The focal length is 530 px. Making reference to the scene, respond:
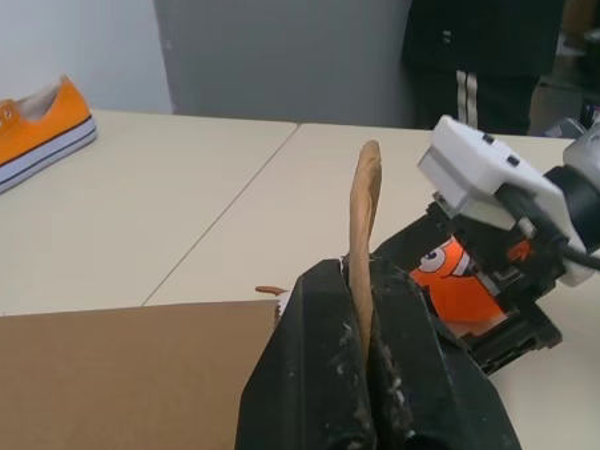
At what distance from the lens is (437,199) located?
233 millimetres

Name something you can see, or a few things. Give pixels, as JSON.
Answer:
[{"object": "carrot", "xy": [455, 293]}]

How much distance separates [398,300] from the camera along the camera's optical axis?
7.2cm

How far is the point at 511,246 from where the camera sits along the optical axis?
0.228 m

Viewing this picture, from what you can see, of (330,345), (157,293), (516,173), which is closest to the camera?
(330,345)

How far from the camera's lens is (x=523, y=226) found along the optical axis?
203mm

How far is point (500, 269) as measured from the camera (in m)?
0.236

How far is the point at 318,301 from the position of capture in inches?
2.79

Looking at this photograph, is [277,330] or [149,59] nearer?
[277,330]

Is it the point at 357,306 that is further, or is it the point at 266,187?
the point at 266,187

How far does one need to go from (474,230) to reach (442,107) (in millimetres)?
853

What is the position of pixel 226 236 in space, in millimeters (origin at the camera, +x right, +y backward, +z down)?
(-62, -447, 10)

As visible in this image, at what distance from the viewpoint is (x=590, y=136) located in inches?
10.04

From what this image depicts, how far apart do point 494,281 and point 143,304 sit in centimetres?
24.2

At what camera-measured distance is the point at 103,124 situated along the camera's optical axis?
0.699m

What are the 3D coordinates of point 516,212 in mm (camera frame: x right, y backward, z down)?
(83, -199, -5)

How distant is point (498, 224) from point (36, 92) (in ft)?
1.943

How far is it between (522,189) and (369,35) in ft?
2.571
